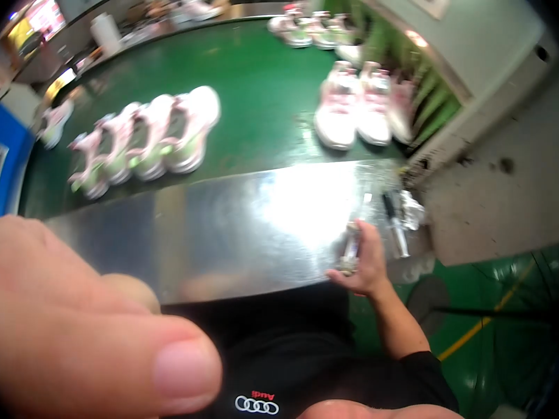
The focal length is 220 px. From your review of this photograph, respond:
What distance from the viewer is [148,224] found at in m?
0.392

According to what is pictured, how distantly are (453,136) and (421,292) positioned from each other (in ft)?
3.388

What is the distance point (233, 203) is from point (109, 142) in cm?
32.2

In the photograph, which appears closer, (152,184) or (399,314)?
(399,314)

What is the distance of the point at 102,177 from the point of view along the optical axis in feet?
1.283

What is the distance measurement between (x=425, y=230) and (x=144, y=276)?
1.997 ft

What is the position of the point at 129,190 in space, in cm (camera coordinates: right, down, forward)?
(-36.5, -5.0, 43.2)

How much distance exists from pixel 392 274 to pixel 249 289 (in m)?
0.775

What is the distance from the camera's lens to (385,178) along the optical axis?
1.437ft

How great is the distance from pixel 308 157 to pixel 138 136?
374 millimetres

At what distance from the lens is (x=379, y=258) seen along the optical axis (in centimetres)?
33.5

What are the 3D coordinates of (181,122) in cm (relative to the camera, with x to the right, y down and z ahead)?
(-19.1, -17.4, 36.8)

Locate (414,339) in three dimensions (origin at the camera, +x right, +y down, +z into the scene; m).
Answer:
(0.259, 0.242, 0.292)

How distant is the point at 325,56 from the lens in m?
0.580

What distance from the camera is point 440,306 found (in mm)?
918

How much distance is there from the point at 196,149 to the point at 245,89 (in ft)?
0.851

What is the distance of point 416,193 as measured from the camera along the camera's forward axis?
43.1 centimetres

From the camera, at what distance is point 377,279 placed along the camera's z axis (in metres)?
0.334

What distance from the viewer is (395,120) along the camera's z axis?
46.9 centimetres

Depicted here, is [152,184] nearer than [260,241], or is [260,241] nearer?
[260,241]
